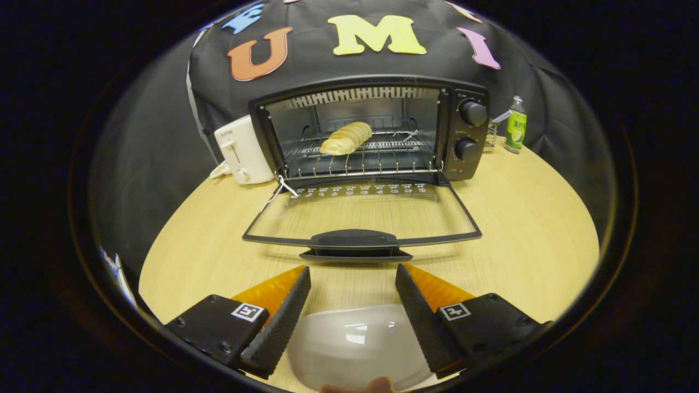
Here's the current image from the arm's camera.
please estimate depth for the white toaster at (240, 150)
Approximately 26.8 centimetres.
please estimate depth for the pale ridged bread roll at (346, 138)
Approximately 22.5 centimetres.
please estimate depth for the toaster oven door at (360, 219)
Approximately 22.1 centimetres.
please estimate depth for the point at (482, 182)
Approximately 25.0 centimetres.
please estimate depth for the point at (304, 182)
Approximately 25.9 centimetres.
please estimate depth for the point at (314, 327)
Approximately 11.3 centimetres.
